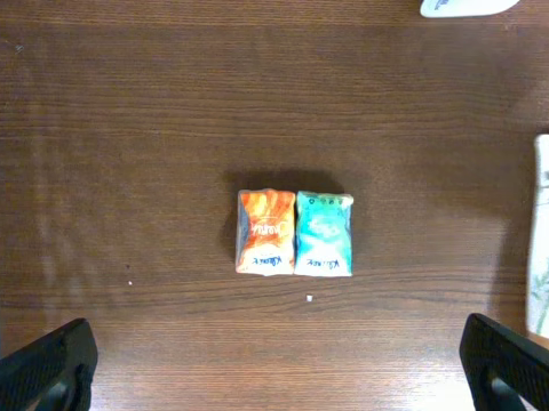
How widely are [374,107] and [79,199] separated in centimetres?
29.3

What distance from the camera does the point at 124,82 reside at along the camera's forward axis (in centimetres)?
34.8

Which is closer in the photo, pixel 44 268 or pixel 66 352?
pixel 66 352

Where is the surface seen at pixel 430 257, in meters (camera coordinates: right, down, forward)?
(0.154, 0.051, 0.362)

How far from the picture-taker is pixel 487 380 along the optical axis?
84 mm

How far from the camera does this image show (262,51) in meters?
0.349

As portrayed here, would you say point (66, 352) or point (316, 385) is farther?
point (316, 385)

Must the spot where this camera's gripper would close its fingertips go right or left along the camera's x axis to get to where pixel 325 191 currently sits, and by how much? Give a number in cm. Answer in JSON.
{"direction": "right", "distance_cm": 4.8}

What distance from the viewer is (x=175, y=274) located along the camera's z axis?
1.173 ft

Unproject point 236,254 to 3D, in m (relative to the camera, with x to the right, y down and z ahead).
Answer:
(-0.037, 0.047, 0.358)

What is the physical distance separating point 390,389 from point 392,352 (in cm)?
3.9

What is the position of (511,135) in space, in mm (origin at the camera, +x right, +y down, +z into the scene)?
(233, -69, 358)

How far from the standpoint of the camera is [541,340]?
1.201 feet

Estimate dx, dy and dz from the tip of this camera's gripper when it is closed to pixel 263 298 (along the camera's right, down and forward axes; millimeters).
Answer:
(-11, 56, 265)

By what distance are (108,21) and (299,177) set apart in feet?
0.753

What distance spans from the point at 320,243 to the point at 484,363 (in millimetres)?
242

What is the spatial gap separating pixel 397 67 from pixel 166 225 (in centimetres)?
26.7

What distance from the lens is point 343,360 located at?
36.5 cm

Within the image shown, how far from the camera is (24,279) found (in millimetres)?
355

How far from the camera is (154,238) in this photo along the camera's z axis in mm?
356

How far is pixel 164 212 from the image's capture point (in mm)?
355

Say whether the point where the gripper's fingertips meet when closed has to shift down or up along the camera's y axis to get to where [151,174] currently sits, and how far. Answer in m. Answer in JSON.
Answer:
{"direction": "up", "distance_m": 0.064}

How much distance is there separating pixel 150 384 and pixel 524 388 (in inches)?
14.35

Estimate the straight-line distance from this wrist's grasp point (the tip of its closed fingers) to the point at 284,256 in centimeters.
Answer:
23.7

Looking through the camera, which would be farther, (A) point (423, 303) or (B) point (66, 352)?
(A) point (423, 303)
